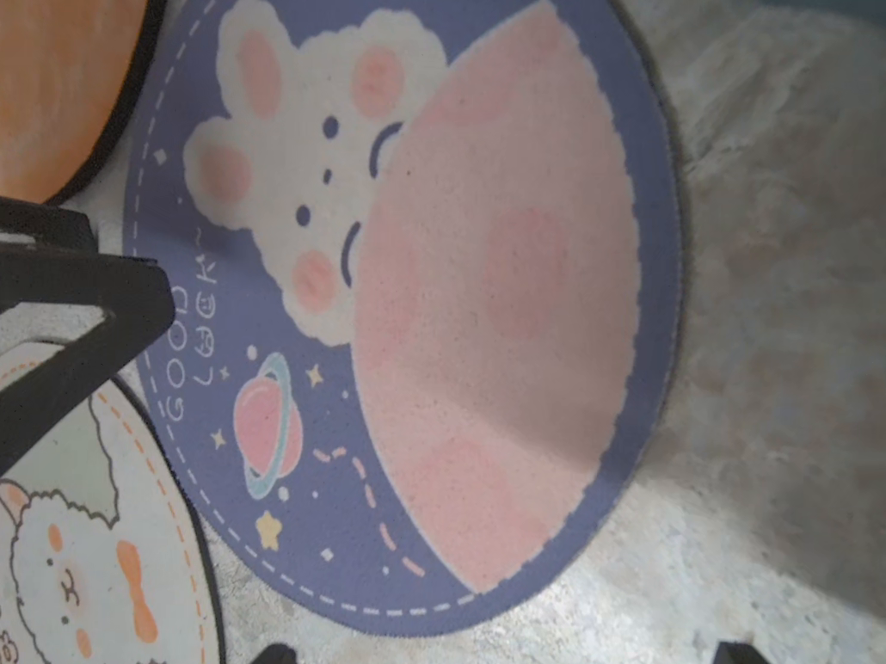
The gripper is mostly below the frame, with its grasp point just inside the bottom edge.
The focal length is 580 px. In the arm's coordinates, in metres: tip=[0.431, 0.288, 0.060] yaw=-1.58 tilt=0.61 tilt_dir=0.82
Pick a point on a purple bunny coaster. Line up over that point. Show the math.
Purple bunny coaster: at (416, 257)
Spot straight below the gripper: (593, 557)
Gap right in the image: about -0.046 m
Gap up in the image: about 0.064 m
Image right, in the arm's axes = (cos(yaw), sin(yaw)) = (cos(-1.58), sin(-1.58)) = (-0.009, -1.000)
Image up, in the arm's axes = (-sin(yaw), cos(yaw)) = (1.000, -0.009)
Move = gap right * image right + gap up * image up = -0.046 * (-0.009, -1.000) + 0.064 * (1.000, -0.009) = (0.064, 0.045) m
Goal = tip + move = (0.431, 0.288) + (0.064, 0.045) = (0.495, 0.333) m
Distance to move = sqrt(0.064^2 + 0.045^2) = 0.078 m
Lined up already (within 0.02 m)? 0.078 >= 0.02, so no
